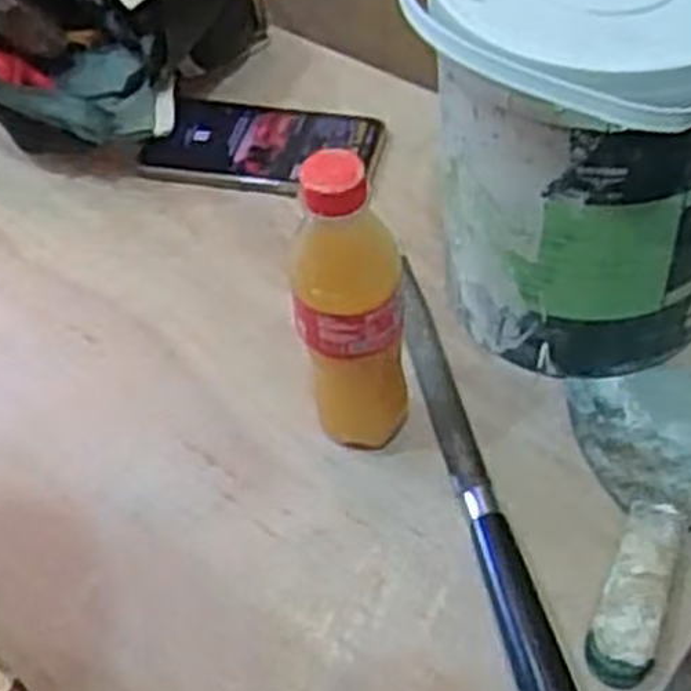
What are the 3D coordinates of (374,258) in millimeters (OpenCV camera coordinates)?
(14, -41, 505)

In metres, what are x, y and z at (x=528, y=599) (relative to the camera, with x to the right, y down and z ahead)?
(0.091, 0.126, 0.533)

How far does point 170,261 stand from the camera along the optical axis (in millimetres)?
700

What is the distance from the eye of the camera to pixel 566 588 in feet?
1.747

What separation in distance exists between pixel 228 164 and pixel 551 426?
29.5 cm

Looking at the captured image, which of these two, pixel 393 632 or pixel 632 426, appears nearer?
pixel 393 632

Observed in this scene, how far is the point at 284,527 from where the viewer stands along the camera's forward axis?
0.574m

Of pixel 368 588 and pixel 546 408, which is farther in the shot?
pixel 546 408

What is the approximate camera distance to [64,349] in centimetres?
66.4

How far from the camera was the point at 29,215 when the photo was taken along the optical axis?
0.740 meters

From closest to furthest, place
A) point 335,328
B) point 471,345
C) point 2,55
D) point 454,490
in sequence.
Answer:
point 335,328, point 454,490, point 471,345, point 2,55

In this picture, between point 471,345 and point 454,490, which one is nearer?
point 454,490

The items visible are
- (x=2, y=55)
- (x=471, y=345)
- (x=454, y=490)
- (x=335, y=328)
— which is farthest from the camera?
(x=2, y=55)

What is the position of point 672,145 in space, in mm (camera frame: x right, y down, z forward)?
(147, -90, 480)

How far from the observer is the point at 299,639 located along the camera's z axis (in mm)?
532

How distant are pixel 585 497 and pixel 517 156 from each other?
0.614ft

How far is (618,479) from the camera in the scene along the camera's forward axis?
1.873 ft

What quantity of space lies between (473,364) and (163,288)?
0.206m

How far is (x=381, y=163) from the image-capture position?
747 millimetres

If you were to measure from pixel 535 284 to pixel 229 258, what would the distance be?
0.218 m

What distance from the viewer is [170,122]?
72.8 cm

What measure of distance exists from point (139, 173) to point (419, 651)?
38.9 cm

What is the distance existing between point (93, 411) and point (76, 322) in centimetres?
7.1
